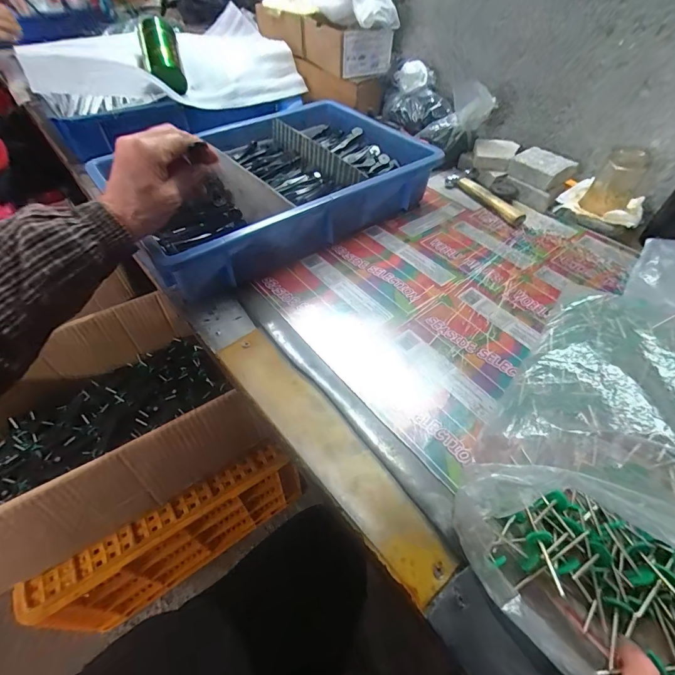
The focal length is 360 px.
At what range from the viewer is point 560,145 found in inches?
23.49

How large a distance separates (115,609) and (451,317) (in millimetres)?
833

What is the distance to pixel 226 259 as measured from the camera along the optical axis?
0.415 metres

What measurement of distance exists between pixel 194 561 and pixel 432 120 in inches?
40.27

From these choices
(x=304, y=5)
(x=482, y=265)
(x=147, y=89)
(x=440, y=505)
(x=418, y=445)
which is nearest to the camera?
(x=440, y=505)

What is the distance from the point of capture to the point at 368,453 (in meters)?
0.313

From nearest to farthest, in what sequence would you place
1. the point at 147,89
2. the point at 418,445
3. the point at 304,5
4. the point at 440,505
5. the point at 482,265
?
the point at 440,505 < the point at 418,445 < the point at 482,265 < the point at 147,89 < the point at 304,5

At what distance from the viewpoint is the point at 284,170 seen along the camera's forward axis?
571mm

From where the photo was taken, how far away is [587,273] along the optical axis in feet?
1.582

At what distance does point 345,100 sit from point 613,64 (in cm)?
44.6

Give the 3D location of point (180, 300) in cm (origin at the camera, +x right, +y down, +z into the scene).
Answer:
(-20.1, -4.8, 45.9)

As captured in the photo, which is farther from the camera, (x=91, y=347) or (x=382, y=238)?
(x=91, y=347)

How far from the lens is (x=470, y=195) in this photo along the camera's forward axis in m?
0.599

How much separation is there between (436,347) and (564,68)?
1.638ft

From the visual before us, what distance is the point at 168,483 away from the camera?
0.520m

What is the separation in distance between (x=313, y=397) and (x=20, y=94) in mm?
1605

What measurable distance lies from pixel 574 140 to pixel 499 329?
399mm

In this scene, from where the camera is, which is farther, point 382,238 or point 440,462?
point 382,238

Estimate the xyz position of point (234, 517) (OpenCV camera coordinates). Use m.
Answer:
(-0.224, 0.391, 0.779)

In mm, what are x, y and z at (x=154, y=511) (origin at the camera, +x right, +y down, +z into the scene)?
(-330, 315, 650)

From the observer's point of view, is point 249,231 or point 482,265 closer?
point 249,231

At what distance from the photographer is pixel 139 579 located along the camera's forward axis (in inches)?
27.93

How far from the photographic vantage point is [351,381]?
1.189ft
